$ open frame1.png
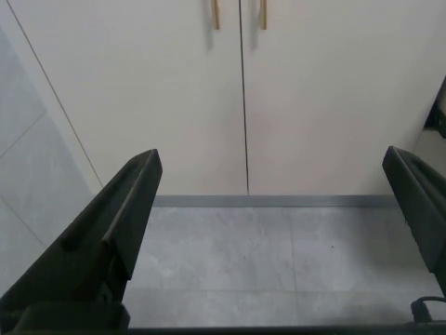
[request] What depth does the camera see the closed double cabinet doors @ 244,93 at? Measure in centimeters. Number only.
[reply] 63.9
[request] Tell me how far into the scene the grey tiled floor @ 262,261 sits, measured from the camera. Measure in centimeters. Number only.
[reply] 83.1
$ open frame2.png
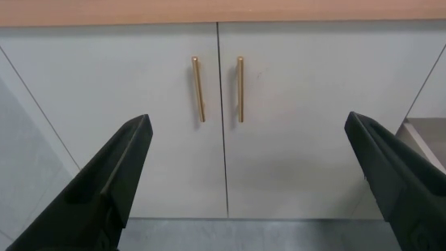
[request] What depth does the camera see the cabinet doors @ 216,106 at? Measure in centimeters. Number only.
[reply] 55.8
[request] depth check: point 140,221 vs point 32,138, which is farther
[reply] point 140,221
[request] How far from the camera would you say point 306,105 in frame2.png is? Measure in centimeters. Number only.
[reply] 54.8
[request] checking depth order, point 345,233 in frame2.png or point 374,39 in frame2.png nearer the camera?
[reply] point 374,39 in frame2.png
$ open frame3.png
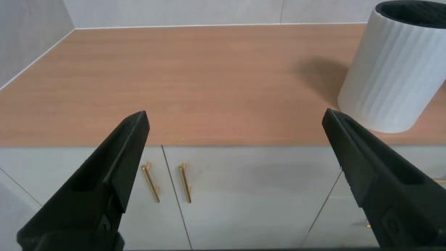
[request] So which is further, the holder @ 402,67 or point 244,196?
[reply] point 244,196
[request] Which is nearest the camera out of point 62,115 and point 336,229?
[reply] point 62,115
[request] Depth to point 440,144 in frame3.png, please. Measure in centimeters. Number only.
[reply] 46.0
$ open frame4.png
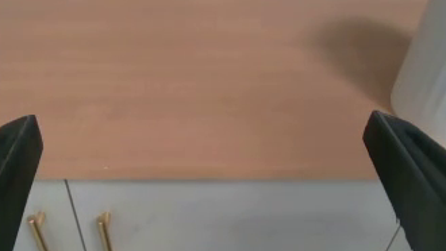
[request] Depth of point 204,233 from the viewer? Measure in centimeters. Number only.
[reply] 54.1
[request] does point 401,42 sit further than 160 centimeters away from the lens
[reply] Nope.
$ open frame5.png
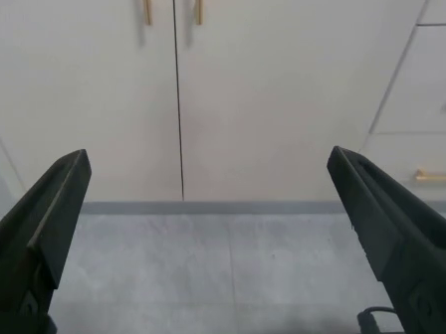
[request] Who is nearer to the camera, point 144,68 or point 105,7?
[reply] point 105,7
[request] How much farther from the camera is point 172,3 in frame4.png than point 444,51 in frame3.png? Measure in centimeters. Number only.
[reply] 41.7
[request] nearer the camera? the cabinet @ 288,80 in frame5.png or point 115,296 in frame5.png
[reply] cabinet @ 288,80 in frame5.png
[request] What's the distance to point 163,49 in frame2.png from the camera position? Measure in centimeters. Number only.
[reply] 47.1
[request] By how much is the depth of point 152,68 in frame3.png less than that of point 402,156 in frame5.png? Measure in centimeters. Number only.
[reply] 13.6
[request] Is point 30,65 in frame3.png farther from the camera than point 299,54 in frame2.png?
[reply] Yep.
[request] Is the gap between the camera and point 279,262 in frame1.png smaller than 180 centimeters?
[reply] Yep.
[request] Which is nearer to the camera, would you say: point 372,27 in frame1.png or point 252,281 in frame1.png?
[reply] point 372,27 in frame1.png
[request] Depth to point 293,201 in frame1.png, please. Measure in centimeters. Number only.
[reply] 95.7
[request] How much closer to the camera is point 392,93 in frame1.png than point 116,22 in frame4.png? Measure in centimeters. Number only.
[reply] 9.4
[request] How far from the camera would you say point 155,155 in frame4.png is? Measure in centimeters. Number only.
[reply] 46.3
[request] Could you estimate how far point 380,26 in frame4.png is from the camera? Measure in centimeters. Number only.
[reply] 72.3
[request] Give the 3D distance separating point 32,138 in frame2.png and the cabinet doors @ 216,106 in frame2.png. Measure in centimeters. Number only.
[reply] 44.1
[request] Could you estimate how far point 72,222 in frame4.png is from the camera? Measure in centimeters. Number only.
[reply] 50.7
